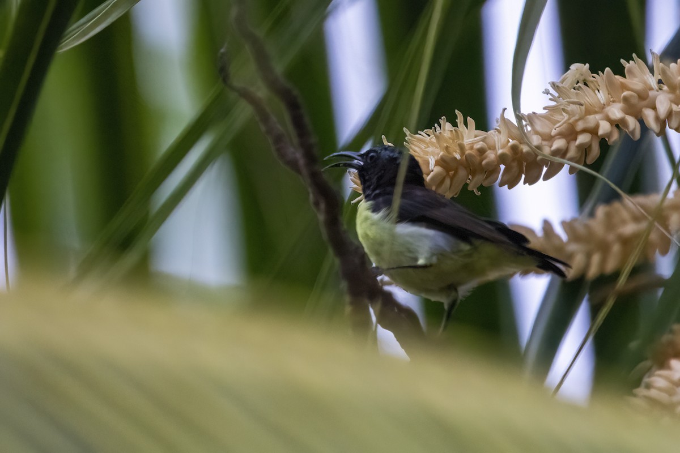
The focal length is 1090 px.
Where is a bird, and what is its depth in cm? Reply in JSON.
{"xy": [432, 234], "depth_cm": 41.7}
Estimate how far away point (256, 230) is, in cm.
30.9
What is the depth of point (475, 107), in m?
0.371
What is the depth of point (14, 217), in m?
0.287
